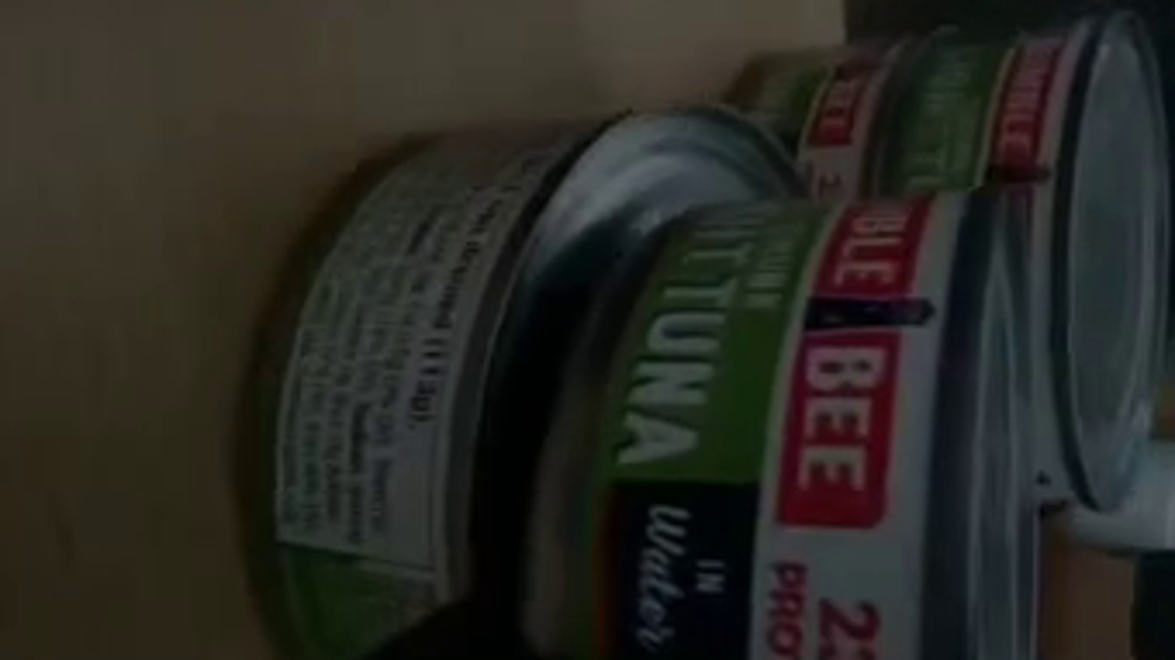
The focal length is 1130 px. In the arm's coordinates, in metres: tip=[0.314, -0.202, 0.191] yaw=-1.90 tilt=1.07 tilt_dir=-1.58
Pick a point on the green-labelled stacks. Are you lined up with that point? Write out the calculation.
Green-labelled stacks: pixel (813, 568)
Going straight down, the gripper lands at: (418, 529)
Error right in the picture ≈ -0.028 m, ignoring height (the point only appears right of the landing spot because of the viewpoint)
Error up in the picture ≈ 0.008 m, ignoring height (the point only appears below the landing spot because of the viewpoint)
Picture right, in the arm's axes = (cos(yaw), sin(yaw)) = (cos(-1.90), sin(-1.90)) = (-0.323, -0.946)
Picture up, in the arm's axes = (-sin(yaw), cos(yaw)) = (0.946, -0.323)
Move = error right * picture right + error up * picture up = -0.028 * (-0.323, -0.946) + 0.008 * (0.946, -0.323) = (0.017, 0.024) m
New position = tip + move = (0.314, -0.202) + (0.017, 0.024) = (0.331, -0.178) m
Length of the move = sqrt(0.017^2 + 0.024^2) = 0.029 m
Lined up (within 0.02 m)? 0.029 >= 0.02, so no
